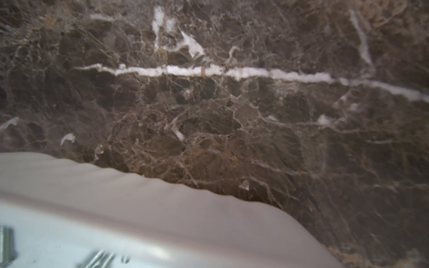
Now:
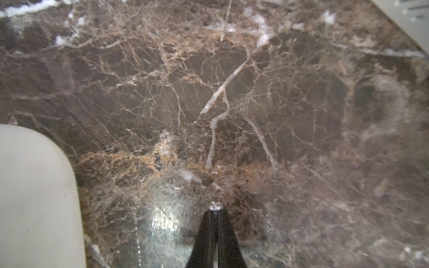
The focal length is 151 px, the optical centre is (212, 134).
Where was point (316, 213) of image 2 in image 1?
out of view
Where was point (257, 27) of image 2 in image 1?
out of view
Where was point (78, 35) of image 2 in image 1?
[344, 119]
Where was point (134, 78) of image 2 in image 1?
[396, 183]
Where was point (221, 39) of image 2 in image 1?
out of view
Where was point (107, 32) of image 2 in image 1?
[379, 126]
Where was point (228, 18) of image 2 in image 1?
out of view
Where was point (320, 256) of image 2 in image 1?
out of view
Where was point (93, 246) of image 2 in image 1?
out of view
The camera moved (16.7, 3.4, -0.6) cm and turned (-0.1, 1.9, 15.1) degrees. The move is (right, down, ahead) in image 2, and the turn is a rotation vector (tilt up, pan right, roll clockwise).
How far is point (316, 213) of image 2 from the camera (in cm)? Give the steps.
In image 1: out of view, so can't triangulate
Estimated depth ≈ 10.1 cm
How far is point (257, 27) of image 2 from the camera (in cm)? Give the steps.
In image 1: out of view, so can't triangulate
Estimated depth ≈ 9.9 cm
